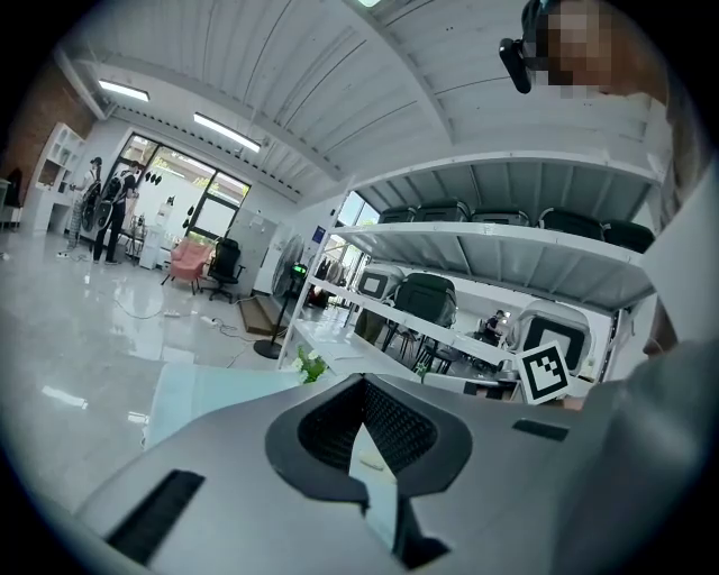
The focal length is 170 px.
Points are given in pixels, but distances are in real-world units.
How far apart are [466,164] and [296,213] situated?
4150mm

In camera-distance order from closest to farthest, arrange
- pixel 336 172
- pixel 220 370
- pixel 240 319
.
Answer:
pixel 220 370 → pixel 240 319 → pixel 336 172

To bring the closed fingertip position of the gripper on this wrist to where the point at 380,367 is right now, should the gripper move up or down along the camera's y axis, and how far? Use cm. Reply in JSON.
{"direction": "down", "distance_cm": 46.1}

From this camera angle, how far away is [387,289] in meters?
0.980

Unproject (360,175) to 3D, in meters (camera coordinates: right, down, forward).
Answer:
(0.002, -1.749, 2.360)

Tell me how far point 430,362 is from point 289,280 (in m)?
1.944

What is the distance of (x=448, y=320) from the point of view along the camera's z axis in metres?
0.858

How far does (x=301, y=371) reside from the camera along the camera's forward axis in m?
0.443

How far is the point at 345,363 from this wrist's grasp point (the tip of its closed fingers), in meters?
0.890

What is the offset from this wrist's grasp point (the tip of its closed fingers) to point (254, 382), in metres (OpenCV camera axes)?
(-0.350, 0.254, 0.347)

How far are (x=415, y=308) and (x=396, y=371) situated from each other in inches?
19.70

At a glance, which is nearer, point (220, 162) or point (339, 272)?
point (220, 162)

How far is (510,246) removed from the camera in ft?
1.818

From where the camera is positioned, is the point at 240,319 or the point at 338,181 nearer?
the point at 240,319

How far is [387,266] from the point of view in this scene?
1036 millimetres

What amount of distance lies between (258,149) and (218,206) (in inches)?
76.39

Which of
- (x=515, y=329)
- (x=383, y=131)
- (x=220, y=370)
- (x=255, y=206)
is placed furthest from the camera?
(x=255, y=206)

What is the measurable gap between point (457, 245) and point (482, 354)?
0.520m

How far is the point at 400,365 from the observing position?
120.7 cm

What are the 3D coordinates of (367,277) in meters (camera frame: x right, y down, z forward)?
(0.053, -0.065, 1.116)

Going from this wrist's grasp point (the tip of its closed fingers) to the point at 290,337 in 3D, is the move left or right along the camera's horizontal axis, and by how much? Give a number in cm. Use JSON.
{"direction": "left", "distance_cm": 59.5}

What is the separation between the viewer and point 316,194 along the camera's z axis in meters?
3.384

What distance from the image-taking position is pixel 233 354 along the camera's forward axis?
147.4cm

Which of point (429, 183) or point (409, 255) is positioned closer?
point (429, 183)

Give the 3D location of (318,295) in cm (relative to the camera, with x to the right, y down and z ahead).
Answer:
(-117.8, 23.2, 473.4)

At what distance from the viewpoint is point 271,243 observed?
3.539m

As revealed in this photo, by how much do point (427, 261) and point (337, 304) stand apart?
4197 mm
